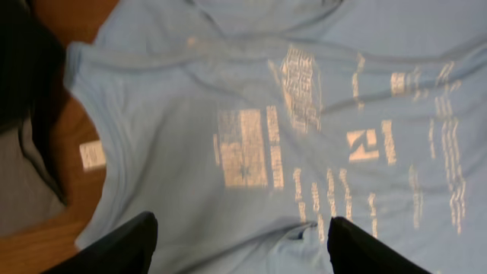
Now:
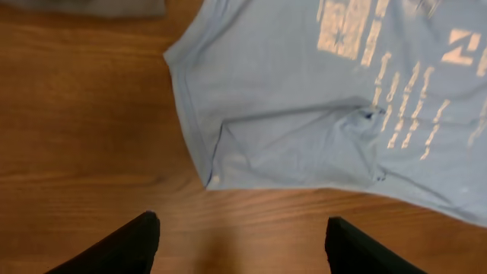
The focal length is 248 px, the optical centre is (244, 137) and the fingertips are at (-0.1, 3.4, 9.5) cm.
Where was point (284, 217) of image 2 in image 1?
out of view
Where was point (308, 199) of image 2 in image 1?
out of view
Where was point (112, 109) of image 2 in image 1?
out of view
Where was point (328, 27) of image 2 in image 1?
[230, 166]
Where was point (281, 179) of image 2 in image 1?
out of view
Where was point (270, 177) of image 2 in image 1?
out of view
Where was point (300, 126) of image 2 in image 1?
[236, 265]
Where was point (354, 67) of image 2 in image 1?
[269, 192]
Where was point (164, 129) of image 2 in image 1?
out of view
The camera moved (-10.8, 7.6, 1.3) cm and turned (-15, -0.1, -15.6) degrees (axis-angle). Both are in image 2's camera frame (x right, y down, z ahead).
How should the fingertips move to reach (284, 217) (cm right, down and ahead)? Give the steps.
Match in image 1: out of view, so can't triangulate
Depth: about 33.7 cm
Right of the camera = (x - centre x) * depth / focal length = (284 - 244) * 33.7 / 248 = 5.4 cm
Down from the camera = (y - centre y) * depth / focal length = (217 - 137) * 33.7 / 248 = 10.9 cm
From the fingertips = (right, down, depth) - fingertips = (5.4, 10.9, 33.7) - (-0.1, 3.4, 9.5) = (5.5, 7.5, 24.2) cm
Would closing now pinch that exact spot? no
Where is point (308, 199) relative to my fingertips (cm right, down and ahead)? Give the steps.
Match in image 1: out of view, so can't triangulate
Depth: about 33.3 cm
Right of the camera = (x - centre x) * depth / focal length = (308 - 244) * 33.3 / 248 = 8.6 cm
Down from the camera = (y - centre y) * depth / focal length = (199 - 137) * 33.3 / 248 = 8.3 cm
From the fingertips = (right, down, depth) - fingertips = (8.6, 8.3, 33.3) - (-0.1, 3.4, 9.5) = (8.7, 4.9, 23.8) cm
Would closing now pinch that exact spot? no
